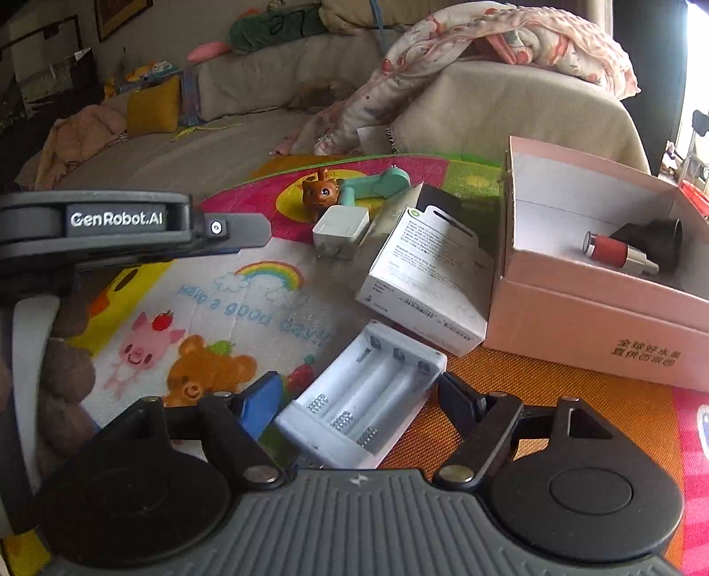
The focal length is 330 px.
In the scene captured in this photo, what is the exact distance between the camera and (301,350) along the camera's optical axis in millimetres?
188

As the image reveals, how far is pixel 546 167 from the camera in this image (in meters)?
0.26

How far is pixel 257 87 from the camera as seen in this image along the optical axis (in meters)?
1.02

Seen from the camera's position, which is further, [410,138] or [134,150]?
[134,150]

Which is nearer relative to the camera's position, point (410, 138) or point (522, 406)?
point (522, 406)

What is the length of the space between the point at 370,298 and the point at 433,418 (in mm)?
73

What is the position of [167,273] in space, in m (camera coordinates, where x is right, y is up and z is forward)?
(-0.162, 0.022, 0.246)

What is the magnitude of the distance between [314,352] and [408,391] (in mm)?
69

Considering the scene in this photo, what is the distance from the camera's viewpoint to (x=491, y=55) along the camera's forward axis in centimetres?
33.1

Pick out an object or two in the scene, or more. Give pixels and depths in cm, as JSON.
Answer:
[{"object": "white battery charger", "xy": [361, 403], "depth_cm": 13.3}, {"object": "pink cardboard box", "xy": [590, 328], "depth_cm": 13.8}, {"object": "cartoon play mat", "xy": [213, 310], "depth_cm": 21.1}]

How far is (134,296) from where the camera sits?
0.23 meters

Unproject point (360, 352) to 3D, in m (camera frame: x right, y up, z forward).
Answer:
(0.001, -0.025, 0.152)

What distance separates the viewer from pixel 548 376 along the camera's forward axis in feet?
0.52

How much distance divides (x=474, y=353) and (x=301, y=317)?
10.8 cm

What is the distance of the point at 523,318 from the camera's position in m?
0.15

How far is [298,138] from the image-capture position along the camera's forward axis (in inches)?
25.64

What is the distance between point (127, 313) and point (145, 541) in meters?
0.24

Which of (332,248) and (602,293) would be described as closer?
(602,293)
